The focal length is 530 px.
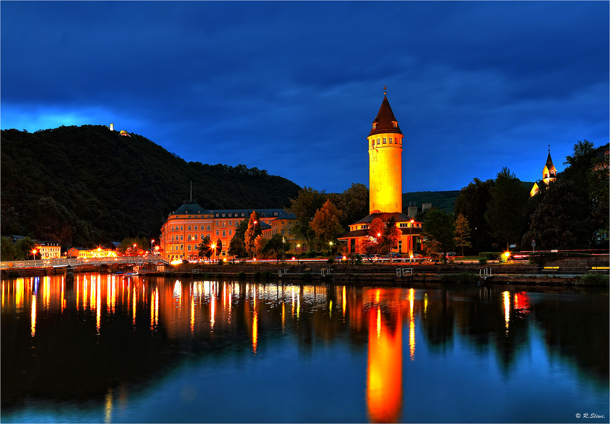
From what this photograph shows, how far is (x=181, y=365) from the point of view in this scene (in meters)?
20.5

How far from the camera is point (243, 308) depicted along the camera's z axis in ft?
124

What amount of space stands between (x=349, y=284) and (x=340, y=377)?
37.4 metres

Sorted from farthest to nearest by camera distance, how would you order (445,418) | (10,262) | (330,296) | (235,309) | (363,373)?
(10,262) > (330,296) > (235,309) > (363,373) > (445,418)

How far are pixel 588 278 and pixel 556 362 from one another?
26.4m

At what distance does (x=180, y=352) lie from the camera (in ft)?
75.2

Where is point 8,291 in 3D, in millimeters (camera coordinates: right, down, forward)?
(-30632, 8202, 54312)

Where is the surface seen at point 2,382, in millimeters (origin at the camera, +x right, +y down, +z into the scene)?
(-10424, 5869, 18109)

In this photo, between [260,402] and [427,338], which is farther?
[427,338]

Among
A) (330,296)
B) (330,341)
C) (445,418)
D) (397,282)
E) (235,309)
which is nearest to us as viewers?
(445,418)

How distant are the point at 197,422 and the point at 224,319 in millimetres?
18026

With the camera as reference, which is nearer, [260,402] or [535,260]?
[260,402]

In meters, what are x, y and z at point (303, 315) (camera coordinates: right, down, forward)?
(-0.10, 6.62, 33.53)

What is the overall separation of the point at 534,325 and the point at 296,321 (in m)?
13.1

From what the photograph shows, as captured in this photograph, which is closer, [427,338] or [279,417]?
[279,417]

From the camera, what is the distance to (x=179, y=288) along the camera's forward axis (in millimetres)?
56906

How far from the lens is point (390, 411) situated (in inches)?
609

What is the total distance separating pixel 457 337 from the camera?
26031mm

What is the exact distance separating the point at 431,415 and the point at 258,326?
16.0 meters

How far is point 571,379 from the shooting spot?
18.4 metres

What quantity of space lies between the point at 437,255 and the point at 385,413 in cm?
5535

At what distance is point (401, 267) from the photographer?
195 ft

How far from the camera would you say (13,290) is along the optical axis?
5609 centimetres
